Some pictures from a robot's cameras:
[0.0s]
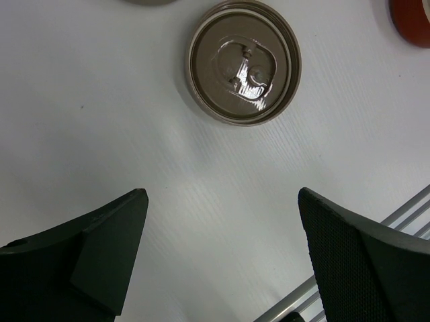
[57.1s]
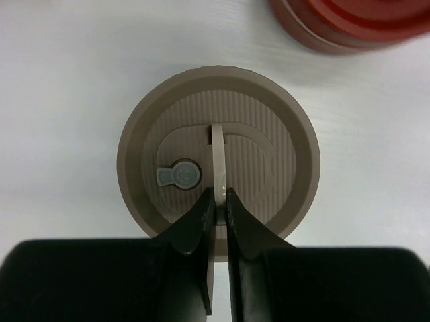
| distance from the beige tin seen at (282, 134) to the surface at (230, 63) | 7.6 cm |
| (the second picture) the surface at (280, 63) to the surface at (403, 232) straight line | 17.8 cm |
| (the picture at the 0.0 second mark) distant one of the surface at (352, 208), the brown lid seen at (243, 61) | The surface at (352, 208) |
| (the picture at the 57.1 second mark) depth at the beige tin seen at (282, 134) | 14.7 cm |
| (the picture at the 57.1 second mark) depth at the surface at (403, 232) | 22.4 cm |
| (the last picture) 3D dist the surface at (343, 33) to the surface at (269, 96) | 4.8 cm |
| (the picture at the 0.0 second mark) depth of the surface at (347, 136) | 30.7 cm |
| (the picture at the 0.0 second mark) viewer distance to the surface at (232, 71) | 25.6 cm |
